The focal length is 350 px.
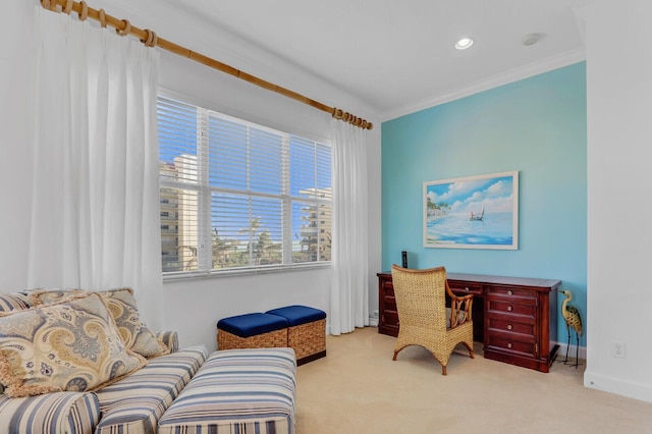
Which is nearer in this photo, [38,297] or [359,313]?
[38,297]

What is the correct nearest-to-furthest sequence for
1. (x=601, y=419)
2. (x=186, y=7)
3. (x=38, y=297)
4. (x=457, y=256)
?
(x=38, y=297), (x=601, y=419), (x=186, y=7), (x=457, y=256)

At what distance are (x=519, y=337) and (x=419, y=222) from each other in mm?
1731

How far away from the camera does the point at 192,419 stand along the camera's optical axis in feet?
4.43

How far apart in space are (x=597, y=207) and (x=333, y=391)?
2.37 metres

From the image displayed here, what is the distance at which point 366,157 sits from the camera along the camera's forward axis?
4473 millimetres

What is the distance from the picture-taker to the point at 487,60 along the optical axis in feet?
11.1

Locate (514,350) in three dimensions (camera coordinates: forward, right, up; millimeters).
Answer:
(3047, 1650, -1170)

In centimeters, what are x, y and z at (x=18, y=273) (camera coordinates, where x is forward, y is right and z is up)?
(203, -178, -33)

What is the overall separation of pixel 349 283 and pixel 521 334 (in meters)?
1.81

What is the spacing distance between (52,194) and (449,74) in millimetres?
3594

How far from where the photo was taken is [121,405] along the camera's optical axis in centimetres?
141

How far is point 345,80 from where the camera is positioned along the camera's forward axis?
153 inches

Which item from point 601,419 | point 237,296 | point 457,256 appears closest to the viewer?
point 601,419

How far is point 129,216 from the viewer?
93.7 inches

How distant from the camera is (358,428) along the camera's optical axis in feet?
6.73

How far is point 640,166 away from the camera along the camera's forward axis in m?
2.42

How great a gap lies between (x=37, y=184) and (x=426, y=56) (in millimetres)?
3215

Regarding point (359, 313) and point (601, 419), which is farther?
point (359, 313)

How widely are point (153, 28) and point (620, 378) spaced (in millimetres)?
4228

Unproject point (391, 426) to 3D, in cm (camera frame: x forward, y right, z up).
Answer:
(207, 39, -124)

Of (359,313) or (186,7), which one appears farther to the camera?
(359,313)

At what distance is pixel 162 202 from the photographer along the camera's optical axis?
2766mm
